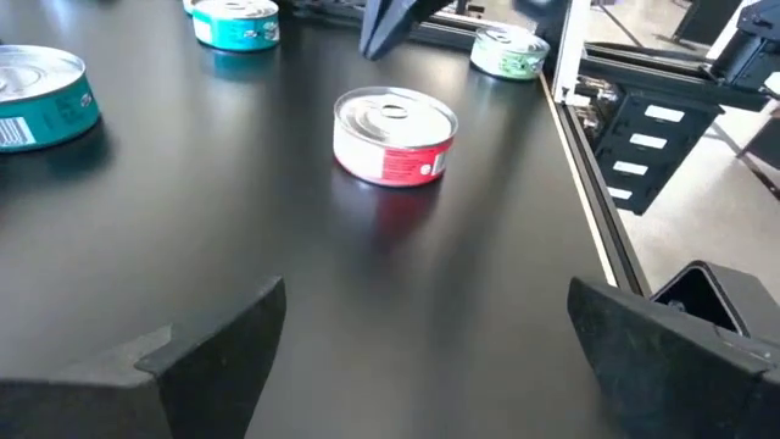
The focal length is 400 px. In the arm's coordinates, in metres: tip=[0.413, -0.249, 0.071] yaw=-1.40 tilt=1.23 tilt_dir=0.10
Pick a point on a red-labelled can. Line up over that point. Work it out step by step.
Red-labelled can: at (395, 134)
Where the gripper would land: (383, 408)
Gap right in the image ≈ -0.002 m
Gap up in the image ≈ 0.158 m
Image right, in the arm's axes = (cos(yaw), sin(yaw)) = (cos(-1.40), sin(-1.40)) = (0.170, -0.985)
Image up, in the arm's axes = (-sin(yaw), cos(yaw)) = (0.985, 0.170)
Move = gap right × image right + gap up × image up = -0.002 × (0.170, -0.985) + 0.158 × (0.985, 0.170) = (0.155, 0.029) m
Target = tip + move = (0.413, -0.249) + (0.155, 0.029) = (0.568, -0.220) m
Length of the move = √(0.155² + 0.029²) = 0.158 m
Lined up to begin with (within 0.02 m)? 0.158 ≥ 0.02, so no
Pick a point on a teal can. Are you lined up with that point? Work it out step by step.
Teal can: at (35, 99)
Where the gripper would land: (383, 408)
Gap right in the image ≈ -0.215 m
Gap up in the image ≈ 0.151 m
Image right, in the arm's axes = (cos(yaw), sin(yaw)) = (cos(-1.40), sin(-1.40)) = (0.170, -0.985)
Image up, in the arm's axes = (-sin(yaw), cos(yaw)) = (0.985, 0.170)
Move = gap right × image right + gap up × image up = -0.215 × (0.170, -0.985) + 0.151 × (0.985, 0.170) = (0.112, 0.237) m
Target = tip + move = (0.413, -0.249) + (0.112, 0.237) = (0.525, -0.012) m
Length of the move = √(0.112² + 0.237²) = 0.262 m
Lined up (within 0.02 m)? 0.262 ≥ 0.02, so no
